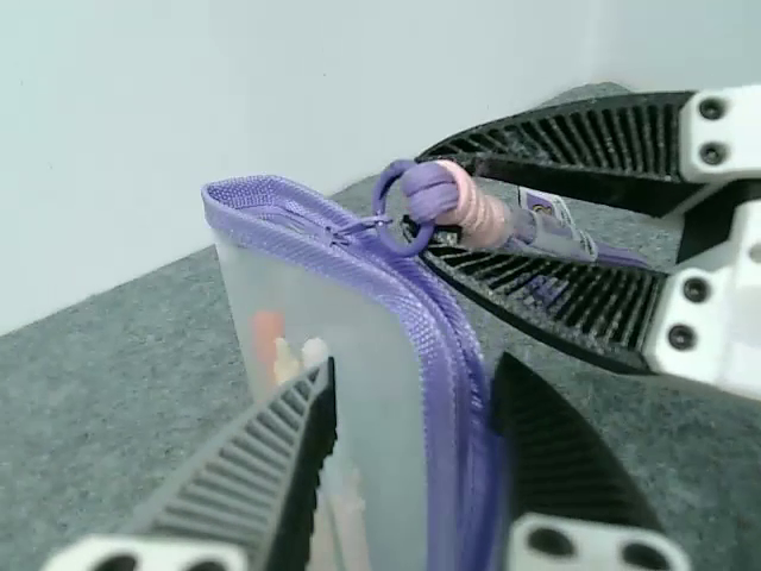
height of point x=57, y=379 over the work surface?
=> 0mm
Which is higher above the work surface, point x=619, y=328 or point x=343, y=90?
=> point x=619, y=328
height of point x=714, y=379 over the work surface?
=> 207mm
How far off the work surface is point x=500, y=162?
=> 232mm
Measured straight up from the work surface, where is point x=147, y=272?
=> 0mm
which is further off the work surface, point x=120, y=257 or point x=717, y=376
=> point x=717, y=376
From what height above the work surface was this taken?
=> 297mm
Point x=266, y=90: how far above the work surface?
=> 127mm
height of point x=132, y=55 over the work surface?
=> 187mm
